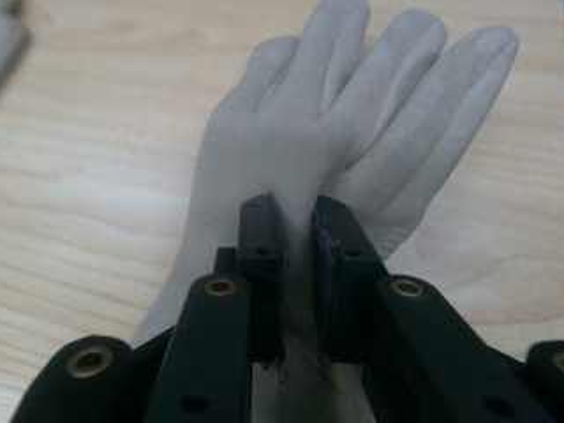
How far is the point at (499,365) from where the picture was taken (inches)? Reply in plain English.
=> Estimated at 2.1 in.
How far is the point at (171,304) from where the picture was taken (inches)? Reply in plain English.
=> Roughly 4.8 in.
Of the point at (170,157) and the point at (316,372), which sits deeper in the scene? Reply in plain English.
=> The point at (170,157) lies farther out.
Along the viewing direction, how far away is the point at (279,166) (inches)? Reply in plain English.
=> The point at (279,166) sits about 4.6 in away.
